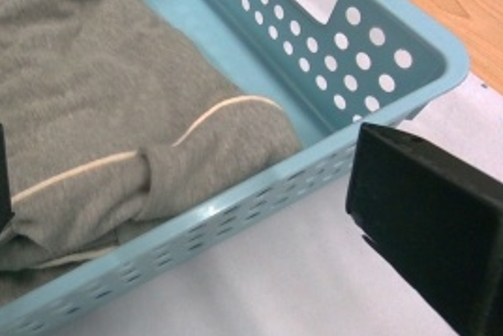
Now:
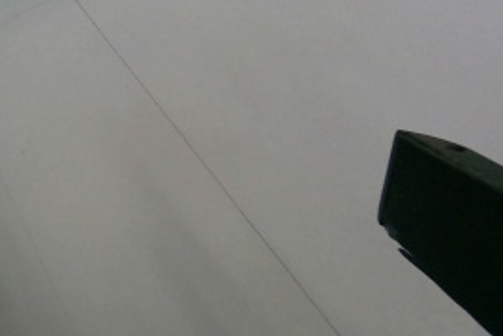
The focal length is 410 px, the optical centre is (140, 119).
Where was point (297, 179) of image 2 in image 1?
out of view
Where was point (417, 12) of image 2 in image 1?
out of view
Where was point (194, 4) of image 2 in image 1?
out of view
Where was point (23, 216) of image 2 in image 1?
out of view
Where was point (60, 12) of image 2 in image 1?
out of view
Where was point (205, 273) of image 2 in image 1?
out of view
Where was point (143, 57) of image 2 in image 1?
out of view
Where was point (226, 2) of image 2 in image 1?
out of view
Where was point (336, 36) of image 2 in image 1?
out of view
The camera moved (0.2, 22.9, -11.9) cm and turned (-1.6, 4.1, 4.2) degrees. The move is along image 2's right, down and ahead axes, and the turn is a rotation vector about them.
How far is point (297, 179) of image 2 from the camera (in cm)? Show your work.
Match in image 1: out of view, so can't triangulate
Depth ≈ 20.1 cm
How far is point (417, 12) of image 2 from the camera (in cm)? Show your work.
Match in image 1: out of view, so can't triangulate
Depth ≈ 24.7 cm
